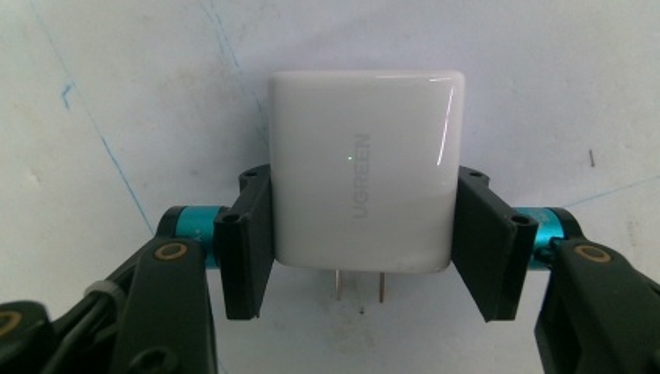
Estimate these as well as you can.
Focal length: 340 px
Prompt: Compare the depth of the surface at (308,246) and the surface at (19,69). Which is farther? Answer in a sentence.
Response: Of the surface at (308,246) and the surface at (19,69), the more remote from the camera is the surface at (19,69).

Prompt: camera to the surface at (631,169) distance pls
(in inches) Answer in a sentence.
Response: As far as I can tell, the surface at (631,169) is 3.9 in from the camera.

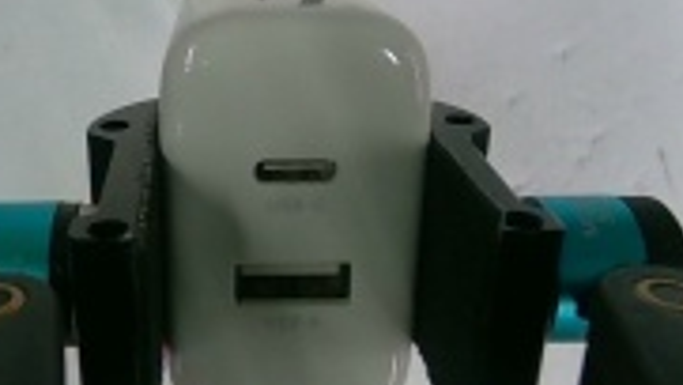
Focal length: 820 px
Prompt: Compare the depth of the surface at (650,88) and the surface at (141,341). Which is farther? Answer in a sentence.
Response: Of the surface at (650,88) and the surface at (141,341), the more remote from the camera is the surface at (650,88).

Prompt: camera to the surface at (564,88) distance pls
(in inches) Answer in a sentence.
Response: As far as I can tell, the surface at (564,88) is 10.0 in from the camera.

